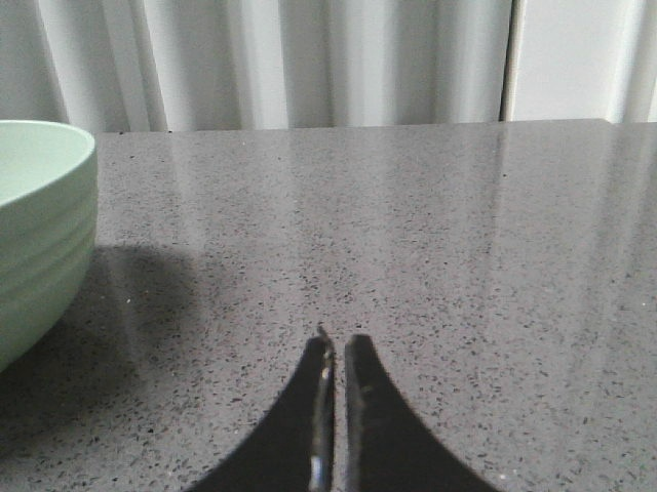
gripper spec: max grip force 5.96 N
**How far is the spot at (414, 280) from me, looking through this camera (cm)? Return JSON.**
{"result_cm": 29.9}

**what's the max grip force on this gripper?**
The gripper's max grip force is 5.96 N.

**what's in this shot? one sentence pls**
A pale green bowl is partly visible at the left on a speckled grey surface, with dark gripper jaws at the bottom and a pale backdrop with vertical folds or panels behind.

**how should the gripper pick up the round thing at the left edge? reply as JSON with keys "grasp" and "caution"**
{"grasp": "pinch the rim with one jaw inside and one outside", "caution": "close gently and keep it level while lifting"}

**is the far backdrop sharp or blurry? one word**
Blurry

